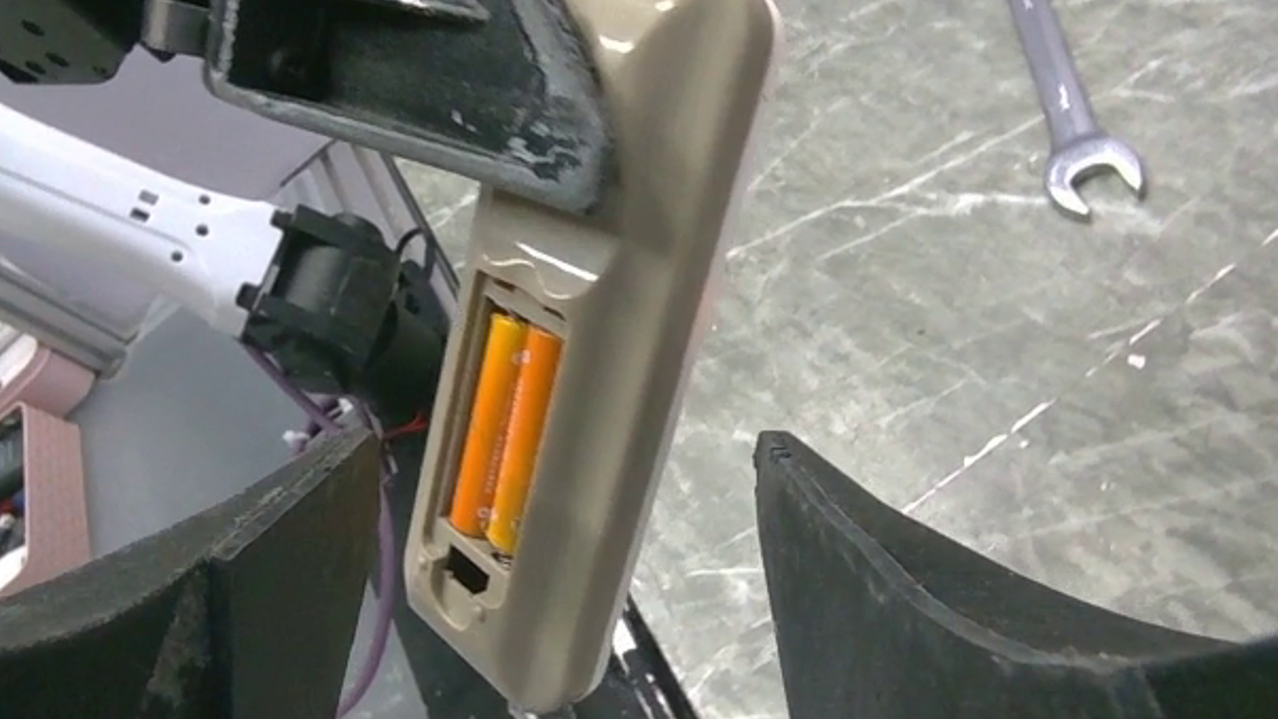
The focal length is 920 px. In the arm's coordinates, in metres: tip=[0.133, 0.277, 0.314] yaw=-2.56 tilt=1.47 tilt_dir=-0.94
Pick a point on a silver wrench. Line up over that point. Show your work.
Silver wrench: pixel (1088, 151)
Going straight down, the gripper lands at: (562, 442)
Gap right in the picture ~ 0.129 m
Gap up in the picture ~ 0.260 m
Picture right, in the arm's axes = (cos(yaw), sin(yaw)) = (cos(-2.56), sin(-2.56)) = (-0.836, -0.549)
Picture up, in the arm's axes = (-sin(yaw), cos(yaw)) = (0.549, -0.836)
Move = gap right * picture right + gap up * picture up = 0.129 * (-0.836, -0.549) + 0.260 * (0.549, -0.836) = (0.035, -0.288) m
Goal = tip + move = (0.133, 0.277) + (0.035, -0.288) = (0.168, -0.011) m
Distance to move = sqrt(0.035**2 + (-0.288)**2) = 0.290 m
Lined up before moving (within 0.02 m)? 0.290 >= 0.02, so no
